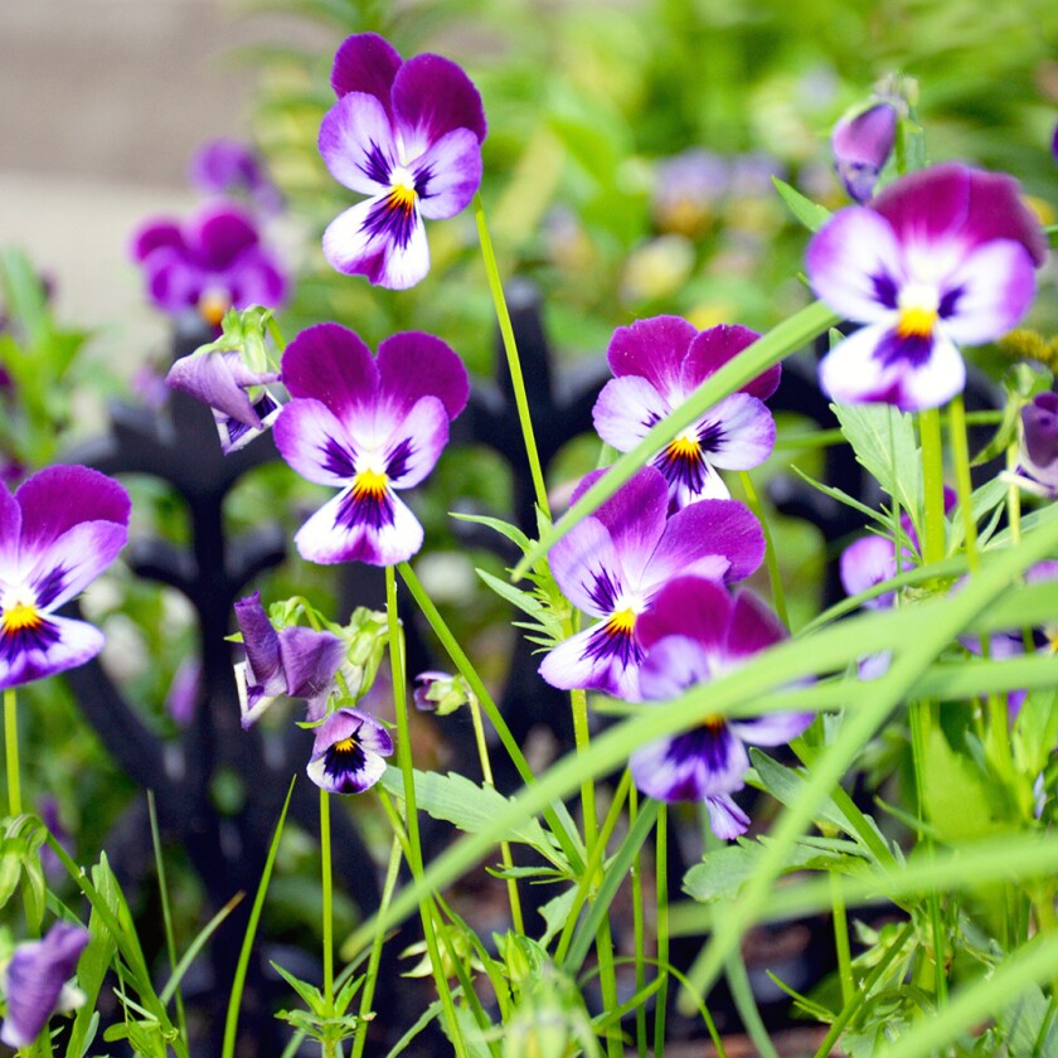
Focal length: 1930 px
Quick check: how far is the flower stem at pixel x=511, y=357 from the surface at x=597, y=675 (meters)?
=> roughly 0.047 m
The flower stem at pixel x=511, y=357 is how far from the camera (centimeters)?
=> roughly 27.1 cm
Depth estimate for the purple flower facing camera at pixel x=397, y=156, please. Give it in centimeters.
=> roughly 28.4 cm
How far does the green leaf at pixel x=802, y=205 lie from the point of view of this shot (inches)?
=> roughly 11.3 in
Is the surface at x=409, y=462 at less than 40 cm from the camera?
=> yes
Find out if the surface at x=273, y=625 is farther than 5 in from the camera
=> yes
